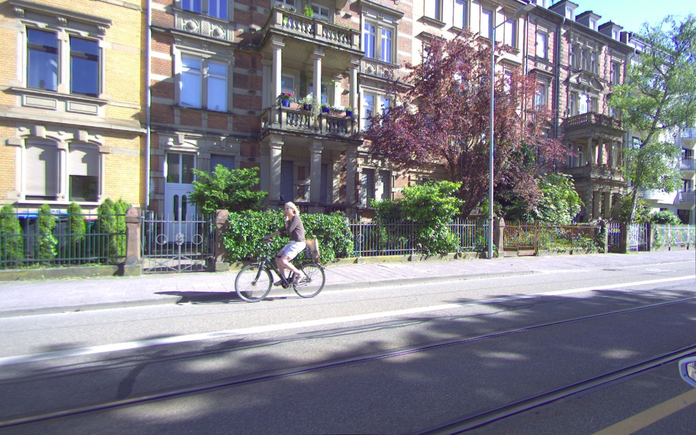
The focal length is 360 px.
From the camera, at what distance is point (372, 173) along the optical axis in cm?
1863

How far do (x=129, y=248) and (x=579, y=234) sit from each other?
19.0m

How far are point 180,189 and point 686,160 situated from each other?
141 feet

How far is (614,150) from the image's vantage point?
25915 mm

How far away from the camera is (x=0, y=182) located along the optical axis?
11.8 meters

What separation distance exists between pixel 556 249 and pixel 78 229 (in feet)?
57.8

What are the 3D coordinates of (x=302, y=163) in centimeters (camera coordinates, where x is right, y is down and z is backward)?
(-223, -254, -1659)

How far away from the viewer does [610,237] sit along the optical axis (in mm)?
19266

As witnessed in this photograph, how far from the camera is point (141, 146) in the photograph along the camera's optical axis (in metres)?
13.7

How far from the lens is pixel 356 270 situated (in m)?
9.69

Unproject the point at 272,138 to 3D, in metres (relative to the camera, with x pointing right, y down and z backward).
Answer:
(-3.06, -3.09, -14.01)

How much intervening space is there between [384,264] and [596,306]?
5.48 metres

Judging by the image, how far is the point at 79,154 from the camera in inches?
508

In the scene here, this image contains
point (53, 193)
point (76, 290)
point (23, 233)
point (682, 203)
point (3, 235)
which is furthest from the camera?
point (682, 203)

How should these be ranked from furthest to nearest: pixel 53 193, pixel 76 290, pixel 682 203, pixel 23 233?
pixel 682 203, pixel 53 193, pixel 23 233, pixel 76 290

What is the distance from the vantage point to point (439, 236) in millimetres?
12833

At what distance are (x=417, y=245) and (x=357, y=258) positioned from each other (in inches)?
101

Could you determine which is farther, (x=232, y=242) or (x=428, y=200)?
(x=428, y=200)

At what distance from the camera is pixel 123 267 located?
8260 millimetres

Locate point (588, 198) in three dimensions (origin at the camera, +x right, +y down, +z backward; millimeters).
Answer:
(18437, -1645, -27639)

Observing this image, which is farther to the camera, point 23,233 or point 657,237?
point 657,237

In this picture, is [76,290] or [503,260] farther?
[503,260]

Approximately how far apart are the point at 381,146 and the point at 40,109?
39.2ft
